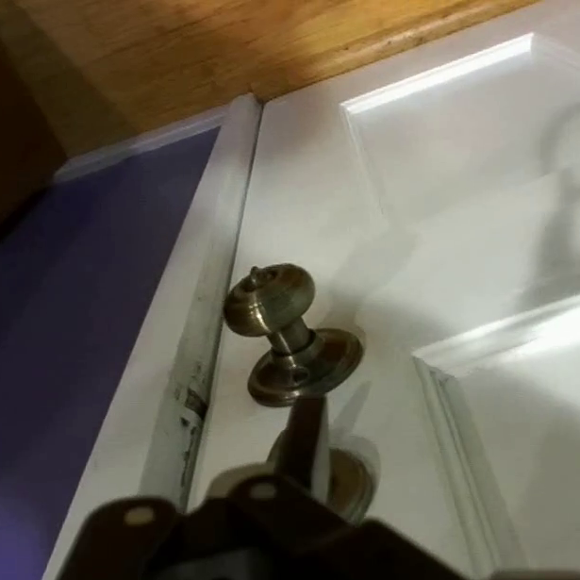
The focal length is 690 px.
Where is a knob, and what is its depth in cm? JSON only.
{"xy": [309, 361], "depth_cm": 38.0}
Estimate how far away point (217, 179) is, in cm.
75.6
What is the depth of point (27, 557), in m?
0.332
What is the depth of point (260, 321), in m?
0.359
